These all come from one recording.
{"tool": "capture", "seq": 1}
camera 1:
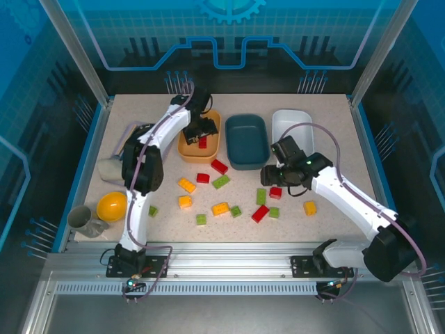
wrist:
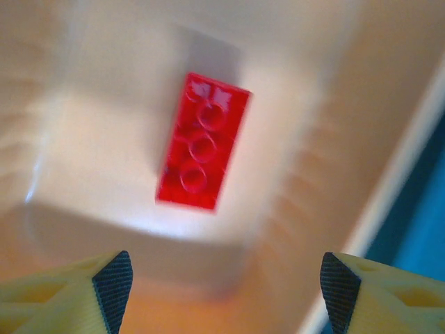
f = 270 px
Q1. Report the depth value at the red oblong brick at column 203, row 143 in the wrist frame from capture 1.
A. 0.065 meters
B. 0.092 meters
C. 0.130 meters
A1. C

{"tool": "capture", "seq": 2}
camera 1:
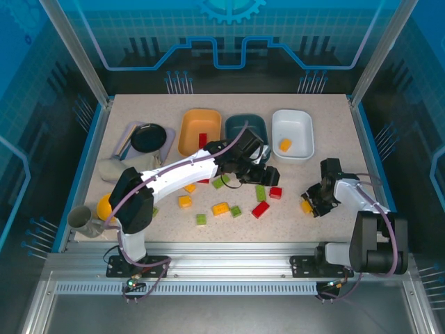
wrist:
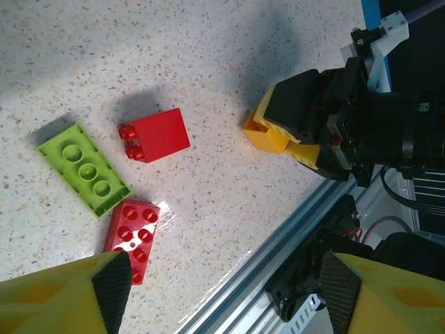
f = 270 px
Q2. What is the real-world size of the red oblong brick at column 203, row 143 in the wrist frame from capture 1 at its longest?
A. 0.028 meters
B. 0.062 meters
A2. B

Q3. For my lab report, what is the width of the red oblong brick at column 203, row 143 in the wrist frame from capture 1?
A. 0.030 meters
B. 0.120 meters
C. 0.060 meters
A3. A

